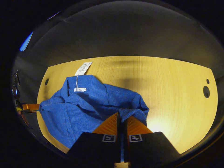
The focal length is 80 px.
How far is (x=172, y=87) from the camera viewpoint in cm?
17.7

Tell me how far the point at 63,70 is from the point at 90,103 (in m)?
0.311

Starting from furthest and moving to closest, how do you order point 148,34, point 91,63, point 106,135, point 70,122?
point 91,63 > point 70,122 > point 148,34 > point 106,135

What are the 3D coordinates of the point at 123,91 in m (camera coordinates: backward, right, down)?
(-0.196, 0.030, 0.024)

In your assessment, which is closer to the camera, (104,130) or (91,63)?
(104,130)

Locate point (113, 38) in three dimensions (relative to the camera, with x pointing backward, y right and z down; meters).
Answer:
(-0.188, 0.000, -0.155)

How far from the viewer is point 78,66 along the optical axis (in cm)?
32.0

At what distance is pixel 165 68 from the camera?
0.206 meters

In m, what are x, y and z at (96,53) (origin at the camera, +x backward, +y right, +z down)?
(-0.276, -0.066, -0.143)

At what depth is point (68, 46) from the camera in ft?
0.735

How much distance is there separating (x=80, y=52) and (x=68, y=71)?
0.134m

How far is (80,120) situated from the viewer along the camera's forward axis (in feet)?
0.561

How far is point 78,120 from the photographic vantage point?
0.567 feet

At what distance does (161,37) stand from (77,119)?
357 mm

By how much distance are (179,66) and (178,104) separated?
0.165 meters

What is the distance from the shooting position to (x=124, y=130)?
80 mm

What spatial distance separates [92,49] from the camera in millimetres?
251

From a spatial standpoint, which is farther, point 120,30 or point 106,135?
point 120,30

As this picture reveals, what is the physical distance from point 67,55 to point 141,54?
33.2 centimetres

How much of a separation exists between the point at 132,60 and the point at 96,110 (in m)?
0.221

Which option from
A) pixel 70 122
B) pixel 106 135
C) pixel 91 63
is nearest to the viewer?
pixel 106 135

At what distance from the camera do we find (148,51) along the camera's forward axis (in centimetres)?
21.9

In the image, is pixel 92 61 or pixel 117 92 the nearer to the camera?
pixel 117 92
